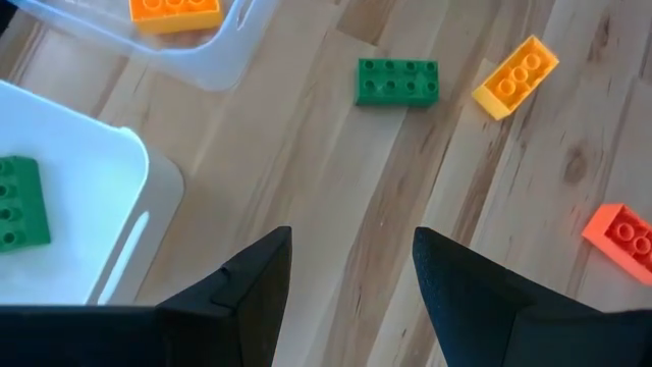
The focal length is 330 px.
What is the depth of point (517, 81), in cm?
25.7
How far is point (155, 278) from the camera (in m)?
0.247
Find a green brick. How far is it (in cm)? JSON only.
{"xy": [20, 202], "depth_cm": 22.7}
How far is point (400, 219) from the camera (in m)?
0.263
